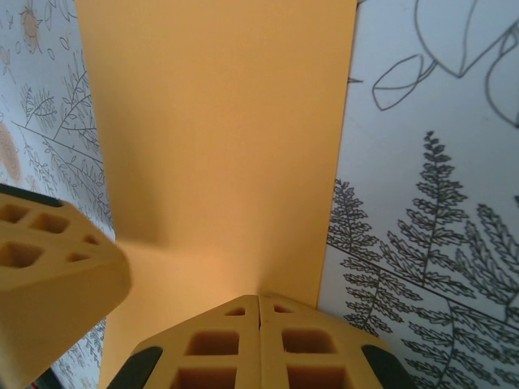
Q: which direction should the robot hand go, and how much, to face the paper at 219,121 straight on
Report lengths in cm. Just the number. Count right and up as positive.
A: -1.1, 5.2
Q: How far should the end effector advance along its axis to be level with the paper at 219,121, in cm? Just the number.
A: 1.4
